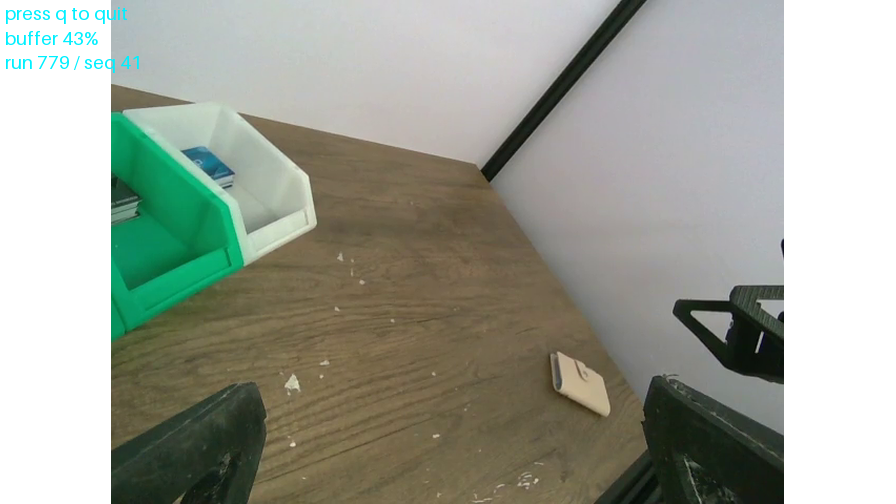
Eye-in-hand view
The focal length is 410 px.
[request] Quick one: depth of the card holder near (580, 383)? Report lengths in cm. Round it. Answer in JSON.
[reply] {"answer_cm": 66}
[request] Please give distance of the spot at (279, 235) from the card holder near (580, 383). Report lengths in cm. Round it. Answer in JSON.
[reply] {"answer_cm": 50}
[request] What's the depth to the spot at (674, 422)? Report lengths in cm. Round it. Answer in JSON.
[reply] {"answer_cm": 8}
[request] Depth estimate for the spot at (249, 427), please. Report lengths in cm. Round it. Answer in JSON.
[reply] {"answer_cm": 9}
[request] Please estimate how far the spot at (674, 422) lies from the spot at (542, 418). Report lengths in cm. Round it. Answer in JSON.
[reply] {"answer_cm": 54}
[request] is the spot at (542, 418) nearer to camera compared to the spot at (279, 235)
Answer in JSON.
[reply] {"answer": false}
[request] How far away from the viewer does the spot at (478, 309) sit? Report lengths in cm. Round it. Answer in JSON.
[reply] {"answer_cm": 65}
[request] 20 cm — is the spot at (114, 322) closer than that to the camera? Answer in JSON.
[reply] {"answer": false}
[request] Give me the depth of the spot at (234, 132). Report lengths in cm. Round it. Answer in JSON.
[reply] {"answer_cm": 50}
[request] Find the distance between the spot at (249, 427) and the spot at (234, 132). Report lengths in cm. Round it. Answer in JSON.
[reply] {"answer_cm": 50}
